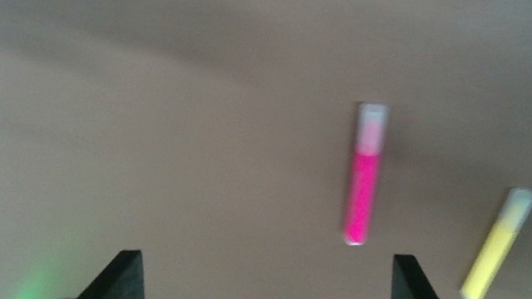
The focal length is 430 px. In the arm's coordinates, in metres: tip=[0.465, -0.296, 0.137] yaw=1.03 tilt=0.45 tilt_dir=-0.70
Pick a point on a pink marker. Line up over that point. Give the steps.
Pink marker: at (365, 187)
Where the gripper would land: (294, 102)
Offset right in the image: about 0.052 m
Offset up in the image: about -0.067 m
Image right, in the arm's axes = (cos(yaw), sin(yaw)) = (cos(1.03), sin(1.03)) = (0.515, 0.857)
Image up, in the arm's axes = (-sin(yaw), cos(yaw)) = (-0.857, 0.515)
Move = offset right * image right + offset up * image up = 0.052 * (0.515, 0.857) + (-0.067) * (-0.857, 0.515) = (0.084, 0.010) m
Target = tip + move = (0.465, -0.296) + (0.084, 0.010) = (0.549, -0.286) m
Length of the move = sqrt(0.084^2 + 0.010^2) = 0.085 m
Lined up before the move (within 0.02 m)? 0.085 >= 0.02, so no
